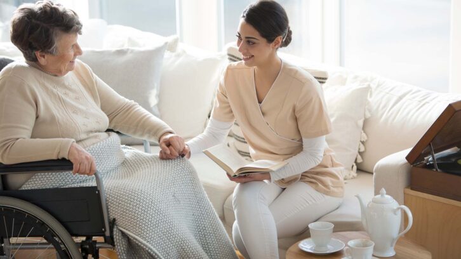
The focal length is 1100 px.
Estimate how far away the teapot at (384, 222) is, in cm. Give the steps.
Opposite edges: (379, 191), (395, 252)
True span ≈ 21.0 cm
Span in pixels = √((395 - 379)² + (252 - 191)²) = 63 px
Distance = focal length × true span / span in pixels = 1100 × 21.0 / 63 = 366.7 cm
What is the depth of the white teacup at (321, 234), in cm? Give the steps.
Opposite edges: (320, 221), (320, 250)
True span ≈ 9.9 cm
Span in pixels = 250 - 221 = 29 px
Distance = focal length × true span / span in pixels = 1100 × 9.9 / 29 = 375.5 cm
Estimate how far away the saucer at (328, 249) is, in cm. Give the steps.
Opposite edges: (298, 246), (345, 246)
True span ≈ 16.1 cm
Span in pixels = 345 - 298 = 47 px
Distance = focal length × true span / span in pixels = 1100 × 16.1 / 47 = 376.8 cm
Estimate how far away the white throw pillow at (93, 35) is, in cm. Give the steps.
Opposite edges: (92, 18), (92, 48)
True span ≈ 16.6 cm
Span in pixels = 48 - 18 = 30 px
Distance = focal length × true span / span in pixels = 1100 × 16.6 / 30 = 608.7 cm
